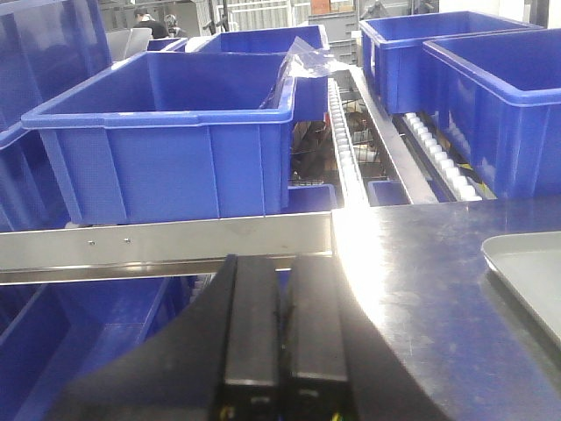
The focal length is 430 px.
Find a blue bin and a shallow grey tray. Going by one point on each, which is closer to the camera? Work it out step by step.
Blue bin: pixel (151, 144), depth ≈ 56.6 cm
Shallow grey tray: pixel (524, 259), depth ≈ 42.2 cm
Depths: 42.2 < 56.6
Closer: shallow grey tray
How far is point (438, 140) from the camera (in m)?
0.860
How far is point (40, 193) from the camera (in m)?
0.660
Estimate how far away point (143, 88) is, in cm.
90.9
